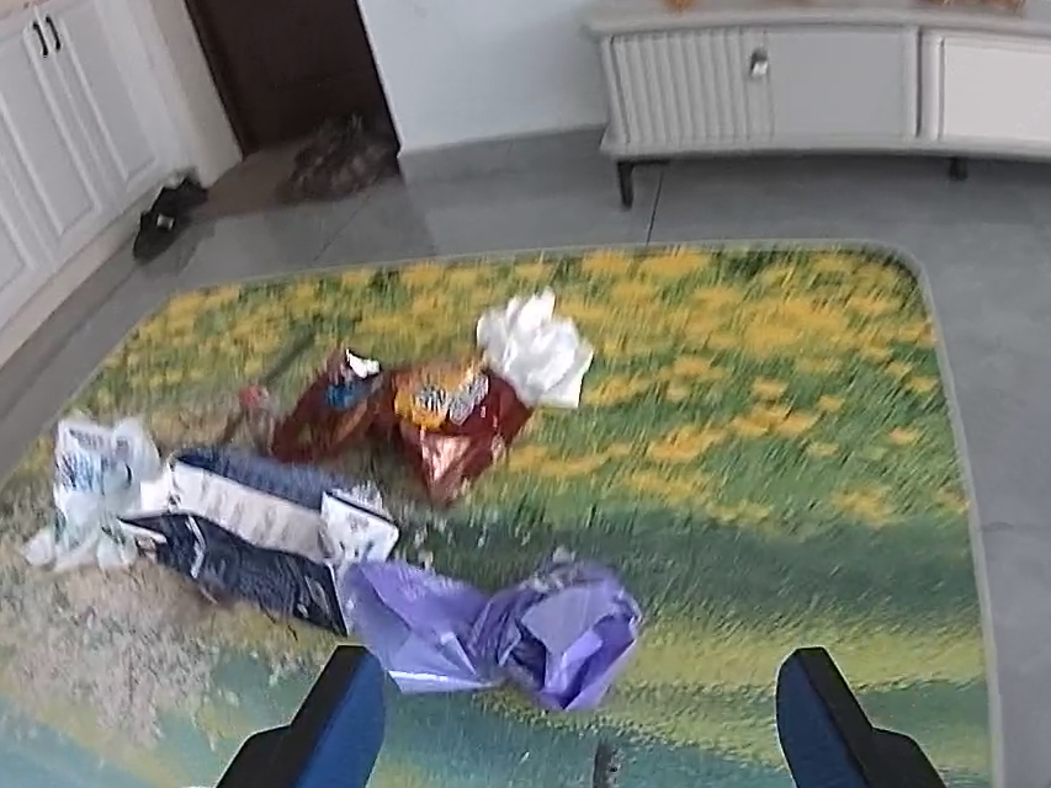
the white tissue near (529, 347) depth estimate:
0.378 m.
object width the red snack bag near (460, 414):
0.062 m.
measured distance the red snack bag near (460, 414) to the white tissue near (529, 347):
0.057 m.
